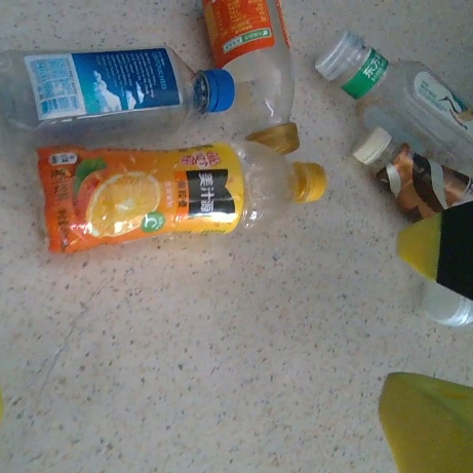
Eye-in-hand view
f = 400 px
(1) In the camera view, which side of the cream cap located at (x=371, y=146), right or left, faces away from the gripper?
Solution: right
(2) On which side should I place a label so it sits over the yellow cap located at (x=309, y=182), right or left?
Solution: right
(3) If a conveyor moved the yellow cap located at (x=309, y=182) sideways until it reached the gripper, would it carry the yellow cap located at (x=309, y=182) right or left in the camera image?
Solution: left
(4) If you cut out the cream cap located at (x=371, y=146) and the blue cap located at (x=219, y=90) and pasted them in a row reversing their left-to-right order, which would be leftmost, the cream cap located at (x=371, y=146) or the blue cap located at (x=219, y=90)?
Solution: the cream cap
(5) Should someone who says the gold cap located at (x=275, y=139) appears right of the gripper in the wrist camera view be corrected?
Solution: no
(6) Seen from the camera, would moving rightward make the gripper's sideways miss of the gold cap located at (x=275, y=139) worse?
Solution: no
